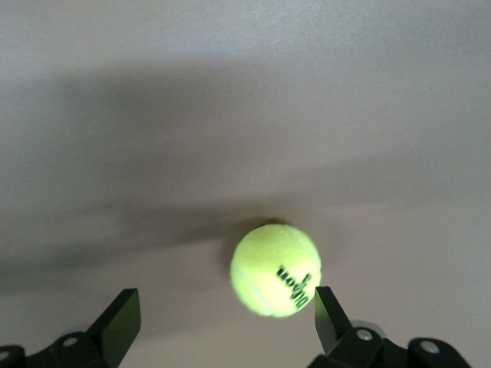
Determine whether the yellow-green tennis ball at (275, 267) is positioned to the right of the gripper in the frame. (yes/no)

yes

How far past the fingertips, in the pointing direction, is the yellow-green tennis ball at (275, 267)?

0.04 m

